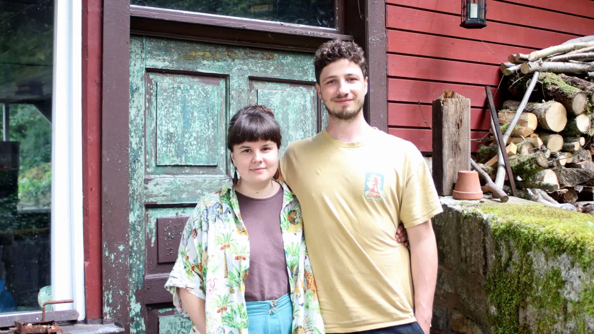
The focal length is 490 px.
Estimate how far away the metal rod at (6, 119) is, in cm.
247.9
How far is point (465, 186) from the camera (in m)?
3.006
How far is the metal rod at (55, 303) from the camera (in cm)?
229.7
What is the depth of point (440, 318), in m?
2.873
